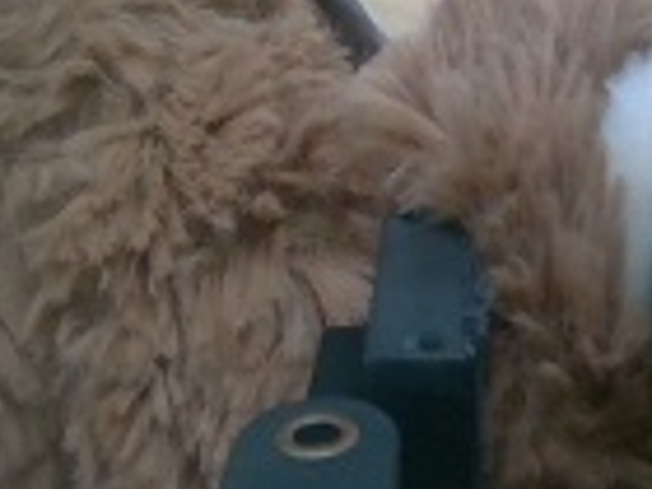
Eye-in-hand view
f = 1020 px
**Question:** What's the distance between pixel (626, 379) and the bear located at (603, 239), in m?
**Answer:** 0.012

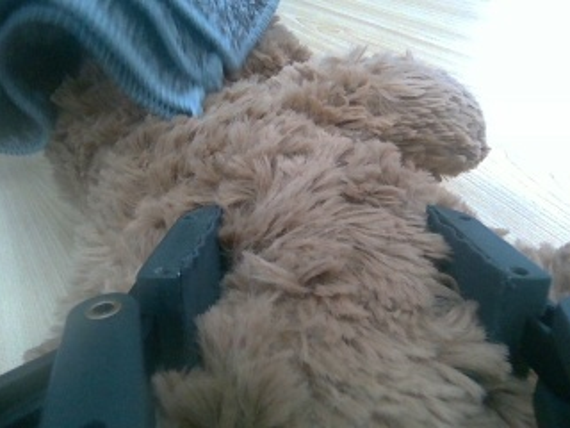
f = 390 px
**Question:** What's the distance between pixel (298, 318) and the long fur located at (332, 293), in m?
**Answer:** 0.009

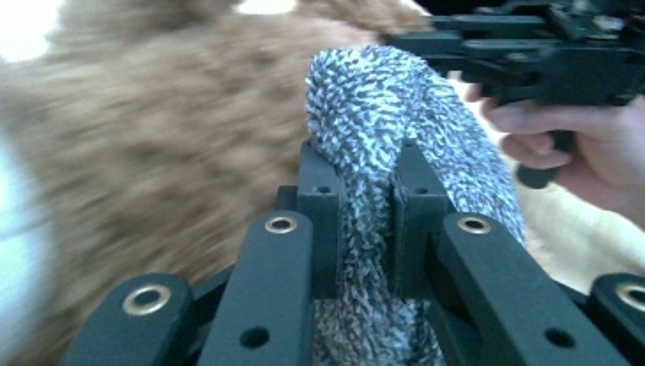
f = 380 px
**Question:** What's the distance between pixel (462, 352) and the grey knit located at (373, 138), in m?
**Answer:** 0.050

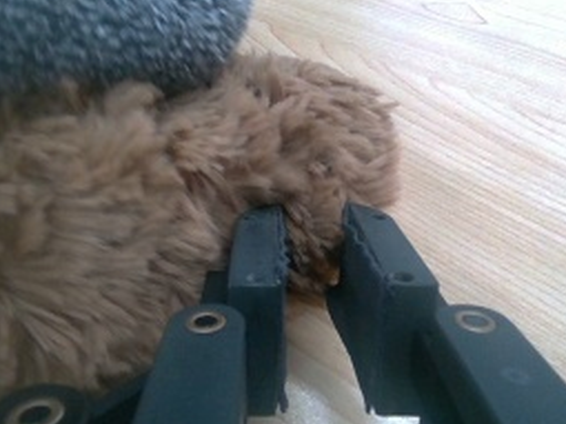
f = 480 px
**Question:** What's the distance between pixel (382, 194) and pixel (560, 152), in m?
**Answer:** 0.096

